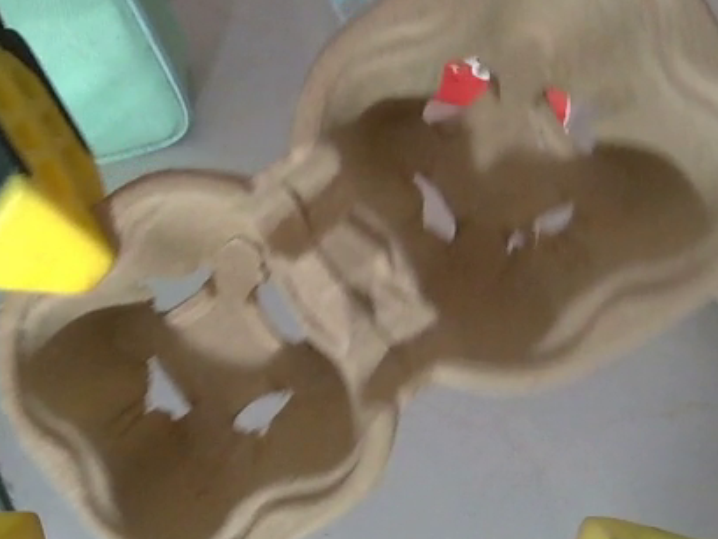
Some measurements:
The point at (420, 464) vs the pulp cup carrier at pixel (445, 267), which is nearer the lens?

The pulp cup carrier at pixel (445, 267)

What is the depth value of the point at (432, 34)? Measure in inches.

7 in

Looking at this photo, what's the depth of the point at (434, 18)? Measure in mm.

171 mm

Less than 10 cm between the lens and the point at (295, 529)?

No

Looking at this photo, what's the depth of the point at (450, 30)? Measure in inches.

7 in

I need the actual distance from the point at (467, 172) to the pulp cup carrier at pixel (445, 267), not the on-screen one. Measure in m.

0.03 m

